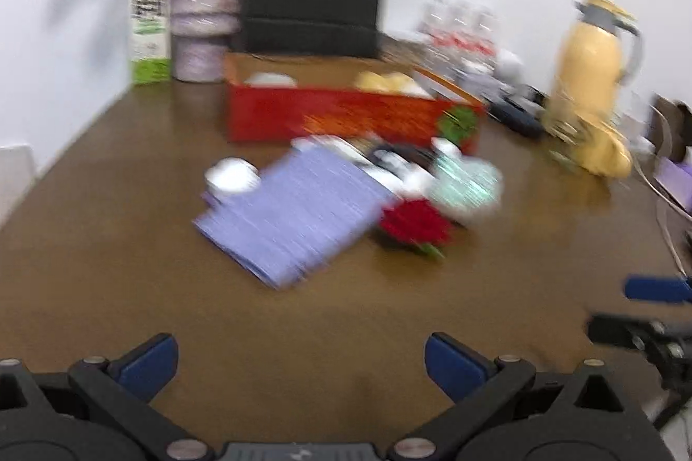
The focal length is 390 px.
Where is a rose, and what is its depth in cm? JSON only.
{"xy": [415, 223], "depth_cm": 28.2}
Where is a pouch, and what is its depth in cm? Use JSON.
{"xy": [295, 215], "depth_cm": 30.2}
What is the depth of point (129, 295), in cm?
23.9
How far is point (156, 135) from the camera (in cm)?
45.5
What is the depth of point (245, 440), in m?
0.169
